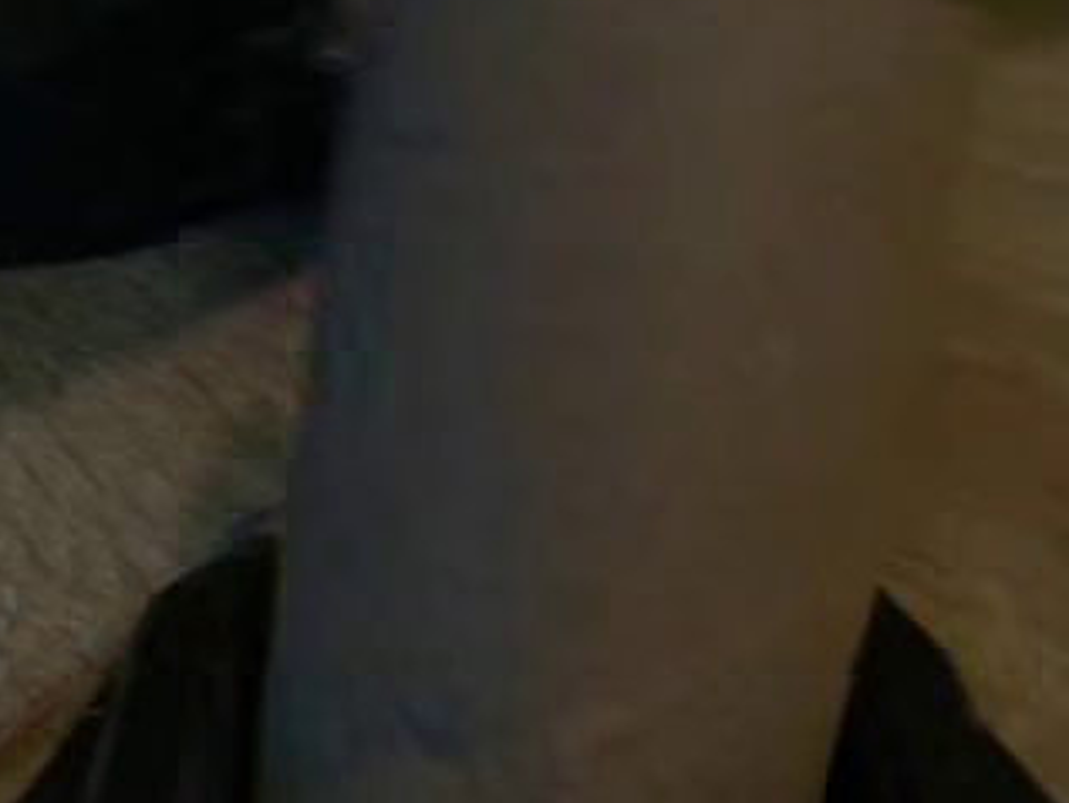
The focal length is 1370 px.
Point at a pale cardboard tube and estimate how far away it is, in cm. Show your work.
Position in the image: (639, 227)
Edge pixels: (291, 535), (856, 634)
Size in pixels = √((856 - 291)² + (634 - 535)²) = 574 px
Physical size ≈ 3.2 cm
Depth = focal length · physical size / size in pixels = 1370 · 3.2 / 574 = 7.6 cm
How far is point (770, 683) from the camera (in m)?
0.072
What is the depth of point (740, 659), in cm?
7.1
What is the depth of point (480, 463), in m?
0.071
